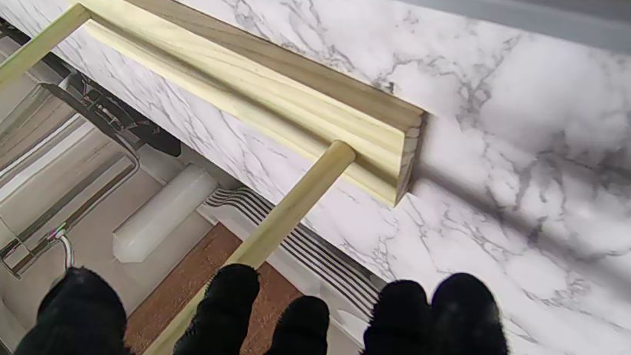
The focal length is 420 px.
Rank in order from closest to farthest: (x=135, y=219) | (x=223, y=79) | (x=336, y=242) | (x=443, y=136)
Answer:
(x=443, y=136) < (x=223, y=79) < (x=336, y=242) < (x=135, y=219)

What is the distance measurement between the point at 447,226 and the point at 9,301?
0.515 meters

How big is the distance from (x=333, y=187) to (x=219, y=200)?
0.236m

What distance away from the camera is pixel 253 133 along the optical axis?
36.1 centimetres

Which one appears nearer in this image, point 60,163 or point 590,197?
point 590,197

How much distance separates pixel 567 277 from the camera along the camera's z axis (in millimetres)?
237

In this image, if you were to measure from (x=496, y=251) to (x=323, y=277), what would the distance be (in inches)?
9.53

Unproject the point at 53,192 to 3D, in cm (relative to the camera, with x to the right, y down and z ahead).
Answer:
(-38.2, 1.9, 55.5)

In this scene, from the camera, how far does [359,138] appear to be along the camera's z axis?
0.229 meters

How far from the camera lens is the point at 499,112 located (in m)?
0.179

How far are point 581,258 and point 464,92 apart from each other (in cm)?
10.3

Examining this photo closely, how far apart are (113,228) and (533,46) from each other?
0.509 metres

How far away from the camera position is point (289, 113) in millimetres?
254

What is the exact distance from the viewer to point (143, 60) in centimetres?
34.4

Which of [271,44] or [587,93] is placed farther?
[271,44]

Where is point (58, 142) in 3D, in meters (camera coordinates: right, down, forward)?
(-0.405, -0.058, 0.609)

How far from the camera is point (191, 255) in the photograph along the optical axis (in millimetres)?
501

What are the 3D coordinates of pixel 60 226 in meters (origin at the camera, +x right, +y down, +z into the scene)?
(-0.349, 0.065, 0.519)

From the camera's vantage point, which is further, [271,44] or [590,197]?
[271,44]

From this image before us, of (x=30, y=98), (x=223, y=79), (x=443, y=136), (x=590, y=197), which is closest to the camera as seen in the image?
(x=590, y=197)

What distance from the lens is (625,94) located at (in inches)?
5.70

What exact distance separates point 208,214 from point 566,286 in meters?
0.393

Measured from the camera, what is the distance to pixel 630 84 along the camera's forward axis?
0.142 m
